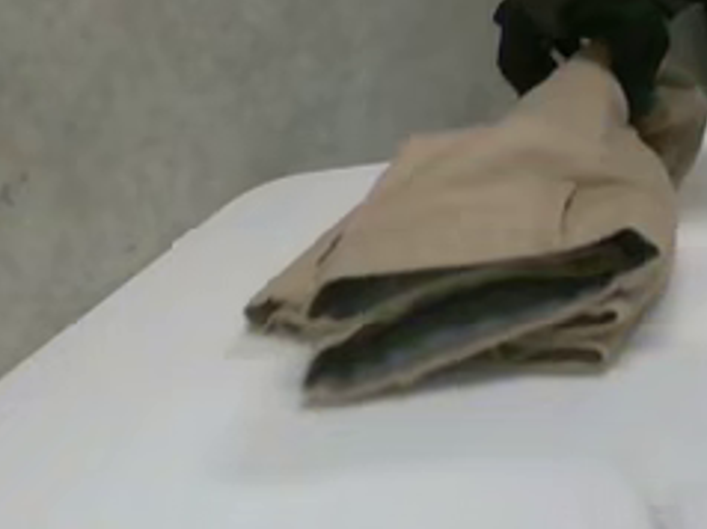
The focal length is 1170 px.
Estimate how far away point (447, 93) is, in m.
1.28
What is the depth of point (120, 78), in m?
0.91
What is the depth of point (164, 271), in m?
0.87
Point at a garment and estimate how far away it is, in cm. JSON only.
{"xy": [512, 242], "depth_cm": 52.3}
